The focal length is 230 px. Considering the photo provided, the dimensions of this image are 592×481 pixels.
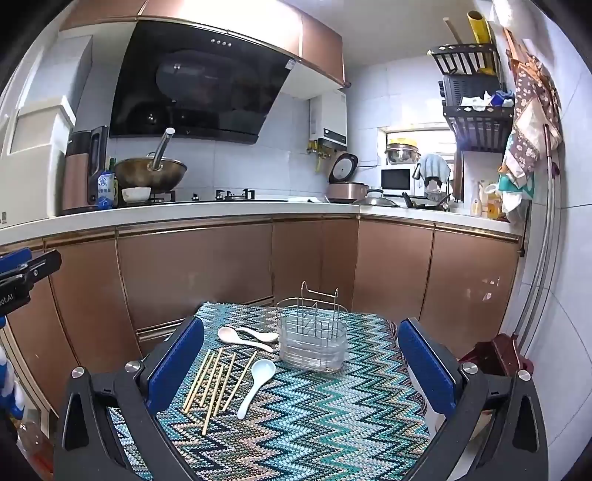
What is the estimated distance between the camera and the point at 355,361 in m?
0.46

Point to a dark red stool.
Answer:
[496,355]

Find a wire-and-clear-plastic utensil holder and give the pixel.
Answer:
[313,339]

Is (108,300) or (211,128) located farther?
(211,128)

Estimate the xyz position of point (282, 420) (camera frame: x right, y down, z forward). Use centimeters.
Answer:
(-3.0, 27.7, 30.1)

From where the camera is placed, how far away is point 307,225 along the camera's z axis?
996 mm

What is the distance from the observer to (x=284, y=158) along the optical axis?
1.52 meters

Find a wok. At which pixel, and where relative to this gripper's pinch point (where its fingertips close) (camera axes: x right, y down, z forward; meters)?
(150, 172), offset (-0.532, -0.316, 0.511)

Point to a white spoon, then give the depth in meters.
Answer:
(255, 385), 0.375 meters

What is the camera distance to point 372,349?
0.50m

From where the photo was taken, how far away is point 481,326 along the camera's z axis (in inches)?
31.36

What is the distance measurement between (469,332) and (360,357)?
0.80 meters

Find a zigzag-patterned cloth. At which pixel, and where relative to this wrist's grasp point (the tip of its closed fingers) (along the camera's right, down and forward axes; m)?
(315,426), offset (0.021, 0.244, 0.160)

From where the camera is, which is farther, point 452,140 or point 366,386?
point 452,140

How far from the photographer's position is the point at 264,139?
1381 mm

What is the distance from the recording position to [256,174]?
140.0 cm

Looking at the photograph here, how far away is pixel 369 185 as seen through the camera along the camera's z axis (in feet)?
5.76

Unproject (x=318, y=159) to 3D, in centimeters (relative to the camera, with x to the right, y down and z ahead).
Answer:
(13.4, -74.0, 171.6)

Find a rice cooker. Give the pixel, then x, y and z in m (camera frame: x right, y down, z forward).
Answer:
[346, 191], at (0.334, -0.449, 1.619)

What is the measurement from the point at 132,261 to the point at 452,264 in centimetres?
125.8

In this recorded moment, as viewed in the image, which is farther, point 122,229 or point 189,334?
point 122,229

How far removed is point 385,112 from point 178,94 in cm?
156.0

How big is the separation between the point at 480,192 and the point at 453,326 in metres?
0.86
